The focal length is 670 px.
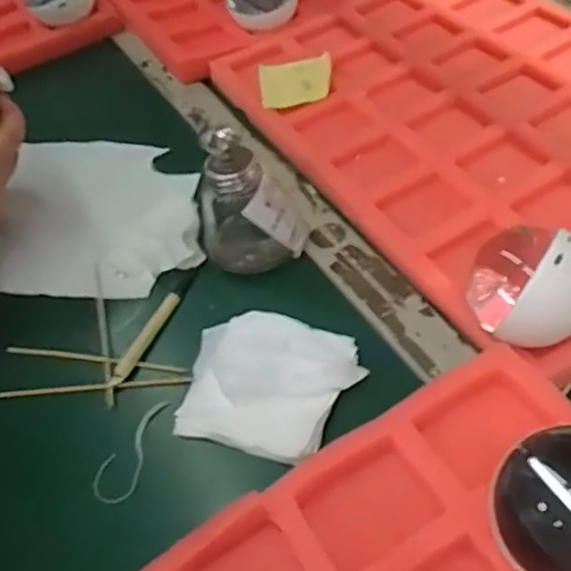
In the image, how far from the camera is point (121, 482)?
1.372 feet

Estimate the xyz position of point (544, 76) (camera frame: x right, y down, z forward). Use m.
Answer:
(0.237, -0.191, 0.594)

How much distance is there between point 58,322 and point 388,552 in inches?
12.30

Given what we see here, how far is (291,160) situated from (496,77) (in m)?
0.207

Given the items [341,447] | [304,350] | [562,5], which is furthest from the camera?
[562,5]

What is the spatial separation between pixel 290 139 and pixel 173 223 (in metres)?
0.139

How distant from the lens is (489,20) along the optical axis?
26.64 inches

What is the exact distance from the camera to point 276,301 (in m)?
0.521

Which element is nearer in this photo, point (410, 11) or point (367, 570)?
point (367, 570)

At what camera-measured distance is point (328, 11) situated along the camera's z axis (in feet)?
2.435

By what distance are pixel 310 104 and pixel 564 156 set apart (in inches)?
9.29

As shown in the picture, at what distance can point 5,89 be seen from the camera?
0.538 metres

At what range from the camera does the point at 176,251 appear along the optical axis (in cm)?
52.9

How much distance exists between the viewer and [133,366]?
1.560ft

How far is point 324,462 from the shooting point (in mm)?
368

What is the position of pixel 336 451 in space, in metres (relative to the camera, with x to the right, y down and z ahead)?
(0.029, 0.094, 0.370)

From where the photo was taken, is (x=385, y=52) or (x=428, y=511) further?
(x=385, y=52)

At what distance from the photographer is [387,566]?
32.6 centimetres

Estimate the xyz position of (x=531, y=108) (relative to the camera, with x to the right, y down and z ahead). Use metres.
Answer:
(0.214, -0.154, 0.565)

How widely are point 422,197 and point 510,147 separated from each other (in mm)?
90

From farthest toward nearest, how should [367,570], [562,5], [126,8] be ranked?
[126,8], [562,5], [367,570]

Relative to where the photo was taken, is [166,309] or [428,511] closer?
[428,511]

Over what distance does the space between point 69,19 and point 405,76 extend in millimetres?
416
